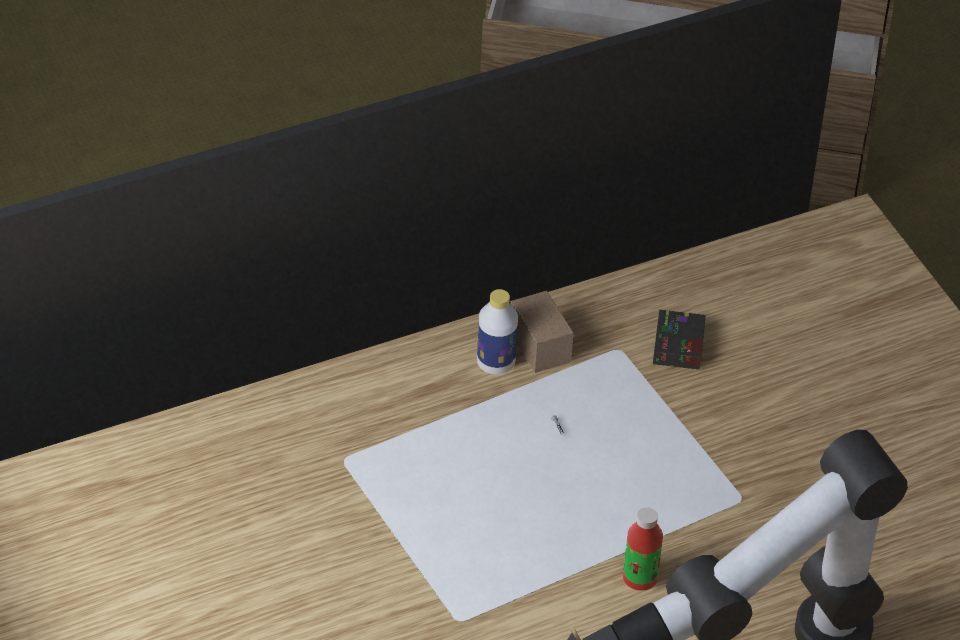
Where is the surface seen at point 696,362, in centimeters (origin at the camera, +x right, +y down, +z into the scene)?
(33.9, 6.7, 481.2)

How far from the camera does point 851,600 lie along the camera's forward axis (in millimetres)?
4334

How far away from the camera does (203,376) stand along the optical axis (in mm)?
4979

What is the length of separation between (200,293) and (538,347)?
0.543 meters

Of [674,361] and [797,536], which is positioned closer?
[797,536]

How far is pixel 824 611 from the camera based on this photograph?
436.9 cm

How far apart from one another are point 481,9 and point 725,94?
1.829 meters

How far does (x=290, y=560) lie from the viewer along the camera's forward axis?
452.4 cm

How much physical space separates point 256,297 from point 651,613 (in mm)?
1023

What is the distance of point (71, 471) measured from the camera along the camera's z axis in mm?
4629

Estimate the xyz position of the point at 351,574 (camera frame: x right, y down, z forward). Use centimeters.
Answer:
(-18.8, 37.3, 451.0)

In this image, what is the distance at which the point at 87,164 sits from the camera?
6.427 meters

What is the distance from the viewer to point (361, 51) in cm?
670.8

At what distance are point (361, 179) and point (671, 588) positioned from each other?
0.953 meters

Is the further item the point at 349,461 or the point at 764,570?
the point at 349,461

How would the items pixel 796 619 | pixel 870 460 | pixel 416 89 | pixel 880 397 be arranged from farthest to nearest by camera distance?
pixel 416 89 → pixel 880 397 → pixel 796 619 → pixel 870 460

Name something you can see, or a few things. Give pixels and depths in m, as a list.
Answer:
- box (679, 339): 4.827 m

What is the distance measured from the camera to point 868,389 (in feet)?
15.772
